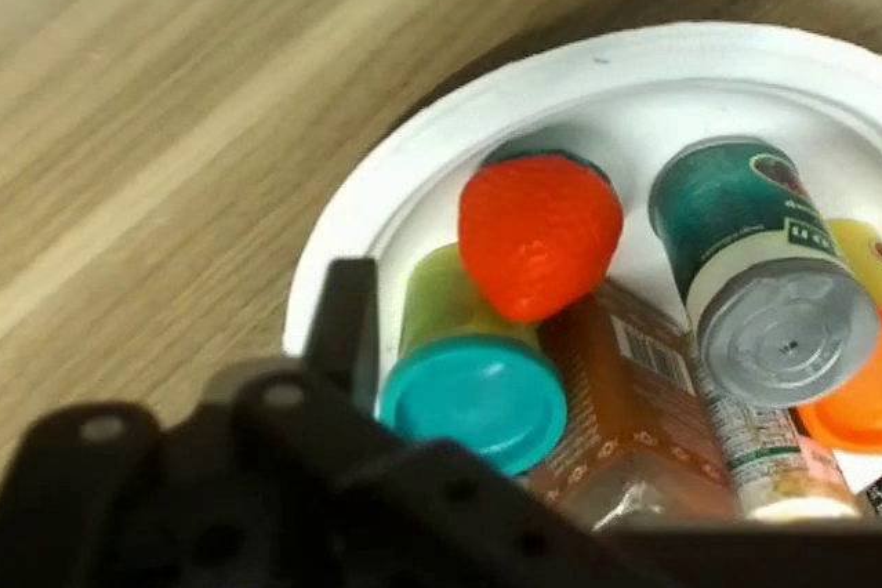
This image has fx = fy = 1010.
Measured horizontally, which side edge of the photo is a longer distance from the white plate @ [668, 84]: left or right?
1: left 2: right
1
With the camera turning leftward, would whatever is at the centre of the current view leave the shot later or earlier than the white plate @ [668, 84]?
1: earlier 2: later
2
